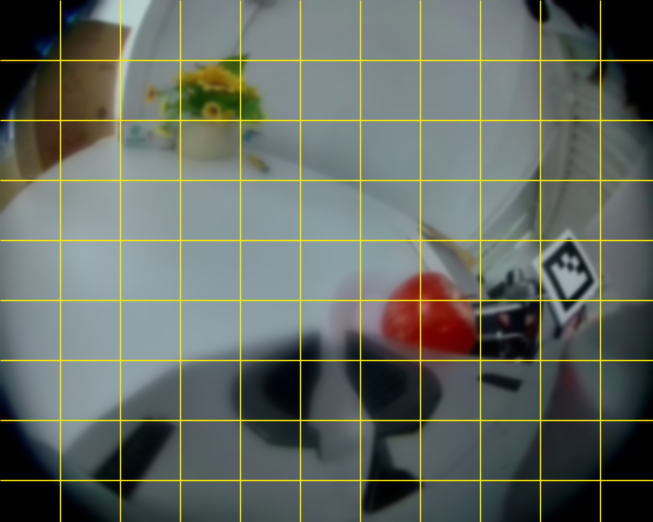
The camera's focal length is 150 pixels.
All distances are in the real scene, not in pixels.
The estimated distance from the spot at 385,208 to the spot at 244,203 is 41.2cm.
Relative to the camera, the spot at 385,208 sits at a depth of 45.8cm.
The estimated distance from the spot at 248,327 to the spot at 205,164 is 28.6cm.
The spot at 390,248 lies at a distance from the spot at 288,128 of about 46.7cm.
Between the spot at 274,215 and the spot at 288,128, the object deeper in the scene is the spot at 288,128.
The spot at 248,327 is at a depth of 9.5cm.
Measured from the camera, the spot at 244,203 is 17.9cm away.
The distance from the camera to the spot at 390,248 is 27.7cm.
